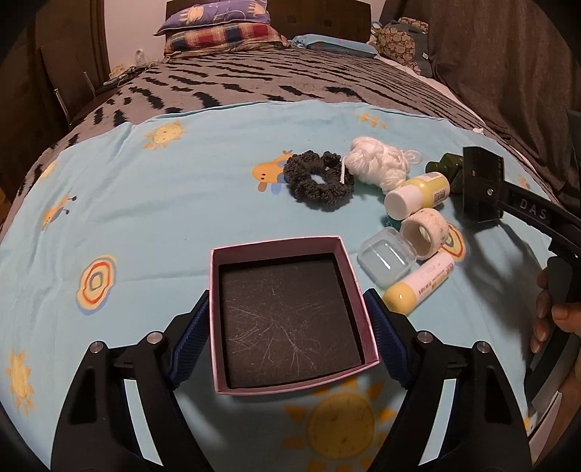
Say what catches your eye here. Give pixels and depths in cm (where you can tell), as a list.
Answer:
- yellow tube (419, 283): 12.0 cm
- dark scrunchie (317, 179)
- blue patterned sheet (145, 217): 15.9 cm
- tape roll (427, 232): 13.4 cm
- open pink box (358, 290): 10.5 cm
- dark curtain (508, 65)

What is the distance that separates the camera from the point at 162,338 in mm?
66

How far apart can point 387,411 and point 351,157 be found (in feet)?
0.62

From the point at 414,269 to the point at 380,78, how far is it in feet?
2.48

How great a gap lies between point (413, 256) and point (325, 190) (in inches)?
3.32

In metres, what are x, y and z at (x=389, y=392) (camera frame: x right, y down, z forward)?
(0.055, 0.089, 0.093)

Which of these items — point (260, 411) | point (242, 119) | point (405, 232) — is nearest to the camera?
point (260, 411)

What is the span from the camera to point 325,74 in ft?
1.64

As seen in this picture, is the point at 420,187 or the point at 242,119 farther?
the point at 242,119

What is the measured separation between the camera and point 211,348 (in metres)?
0.08

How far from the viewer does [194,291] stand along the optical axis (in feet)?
0.41

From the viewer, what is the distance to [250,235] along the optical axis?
15.5 centimetres

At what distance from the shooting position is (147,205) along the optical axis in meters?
0.17

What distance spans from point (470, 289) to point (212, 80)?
67.6cm

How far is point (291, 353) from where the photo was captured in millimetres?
97

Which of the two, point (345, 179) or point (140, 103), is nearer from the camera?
point (345, 179)

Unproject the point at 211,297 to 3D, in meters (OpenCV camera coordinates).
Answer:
(-0.038, 0.030, 0.098)

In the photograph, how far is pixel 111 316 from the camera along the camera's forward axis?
0.347 feet
